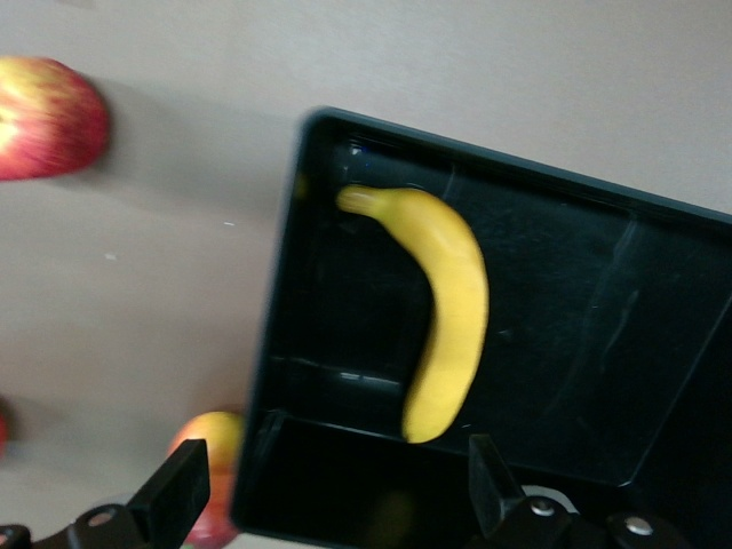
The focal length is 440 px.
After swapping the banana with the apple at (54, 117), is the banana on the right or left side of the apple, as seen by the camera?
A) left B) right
A
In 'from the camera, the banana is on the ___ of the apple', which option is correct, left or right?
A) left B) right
B
